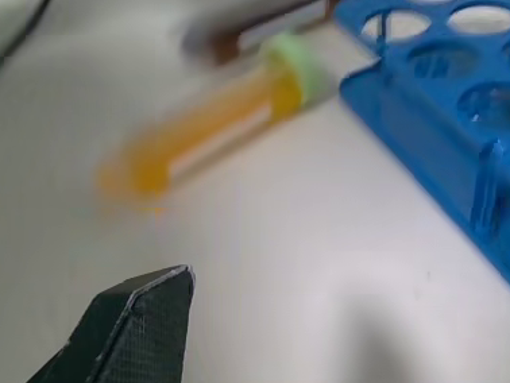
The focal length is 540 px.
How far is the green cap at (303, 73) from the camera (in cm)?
24.5
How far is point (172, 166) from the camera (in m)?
0.231
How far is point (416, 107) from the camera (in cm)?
19.2
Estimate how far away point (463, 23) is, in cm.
22.6
